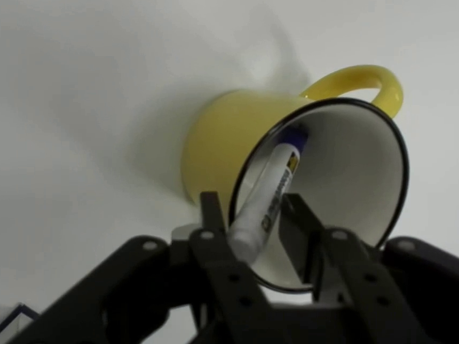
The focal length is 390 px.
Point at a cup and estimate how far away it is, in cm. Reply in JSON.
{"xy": [349, 181], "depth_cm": 21.6}
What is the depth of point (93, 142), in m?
0.23
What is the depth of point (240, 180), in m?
0.16
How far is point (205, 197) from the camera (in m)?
0.16
